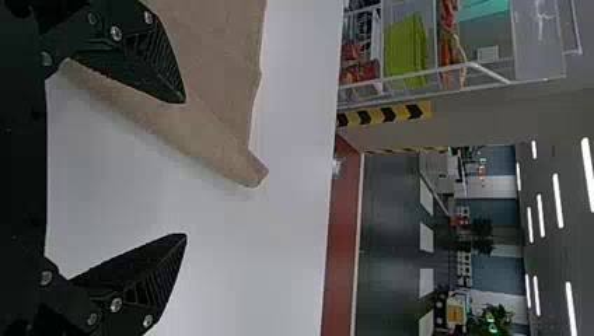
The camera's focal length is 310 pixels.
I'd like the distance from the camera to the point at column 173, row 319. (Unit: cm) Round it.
~31 cm
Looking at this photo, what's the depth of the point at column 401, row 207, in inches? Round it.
~193 in
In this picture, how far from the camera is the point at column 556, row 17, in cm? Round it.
~147 cm
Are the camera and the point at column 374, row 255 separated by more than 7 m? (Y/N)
N
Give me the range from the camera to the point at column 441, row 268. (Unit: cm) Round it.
~936 cm
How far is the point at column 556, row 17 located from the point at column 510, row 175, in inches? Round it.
~479 in
